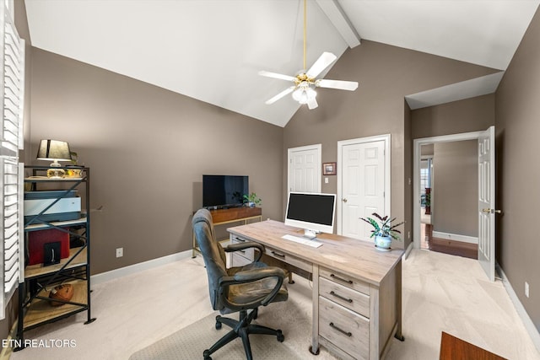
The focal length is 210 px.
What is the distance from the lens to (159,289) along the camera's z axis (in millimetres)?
2457

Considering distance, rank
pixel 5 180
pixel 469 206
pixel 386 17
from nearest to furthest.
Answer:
pixel 5 180, pixel 386 17, pixel 469 206

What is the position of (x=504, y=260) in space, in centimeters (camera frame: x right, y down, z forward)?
(303, 105, 267)

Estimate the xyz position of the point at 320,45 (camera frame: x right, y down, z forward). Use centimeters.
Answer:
(89, -237, 365)

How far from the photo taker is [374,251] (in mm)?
1624

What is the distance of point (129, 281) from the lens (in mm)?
2631

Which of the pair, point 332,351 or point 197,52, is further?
point 197,52

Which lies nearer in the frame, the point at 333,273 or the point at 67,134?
the point at 333,273

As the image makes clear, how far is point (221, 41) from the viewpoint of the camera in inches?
113

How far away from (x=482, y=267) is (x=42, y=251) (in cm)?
522

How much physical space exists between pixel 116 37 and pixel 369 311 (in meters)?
3.60

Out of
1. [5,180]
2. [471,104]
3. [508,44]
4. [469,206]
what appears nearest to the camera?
[5,180]

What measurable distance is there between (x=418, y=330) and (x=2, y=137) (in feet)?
10.4

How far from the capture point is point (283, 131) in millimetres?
5113

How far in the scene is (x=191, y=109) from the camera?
341 centimetres

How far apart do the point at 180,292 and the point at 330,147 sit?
3541 millimetres

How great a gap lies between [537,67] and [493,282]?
8.13ft

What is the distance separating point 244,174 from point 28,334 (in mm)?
3240

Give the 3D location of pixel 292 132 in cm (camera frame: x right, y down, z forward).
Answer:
(53, -113, 493)

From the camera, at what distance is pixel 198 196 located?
352 cm

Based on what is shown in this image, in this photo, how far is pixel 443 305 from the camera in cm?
217

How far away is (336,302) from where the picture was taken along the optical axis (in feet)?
4.70

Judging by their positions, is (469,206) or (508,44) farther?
(469,206)
